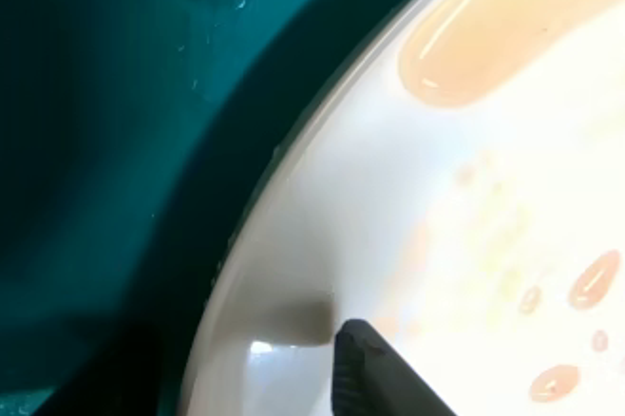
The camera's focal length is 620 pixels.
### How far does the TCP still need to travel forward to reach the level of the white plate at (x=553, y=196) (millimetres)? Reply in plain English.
Along the tool axis, the white plate at (x=553, y=196) sits beyond the tool tip by 16 mm.

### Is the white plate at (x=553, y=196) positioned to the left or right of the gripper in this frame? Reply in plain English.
In the photo, the white plate at (x=553, y=196) is found to the right of the gripper.

